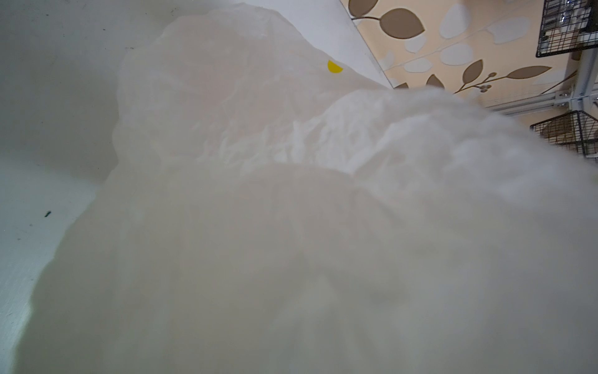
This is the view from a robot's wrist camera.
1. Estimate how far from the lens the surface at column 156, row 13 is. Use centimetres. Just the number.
23.6
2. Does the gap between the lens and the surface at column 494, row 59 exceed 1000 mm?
Nope.
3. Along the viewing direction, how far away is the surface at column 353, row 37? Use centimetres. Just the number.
53.3
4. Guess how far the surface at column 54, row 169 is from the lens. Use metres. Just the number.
0.182
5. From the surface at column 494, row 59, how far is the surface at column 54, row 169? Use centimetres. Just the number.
90.0
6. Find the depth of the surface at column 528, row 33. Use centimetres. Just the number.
49.6
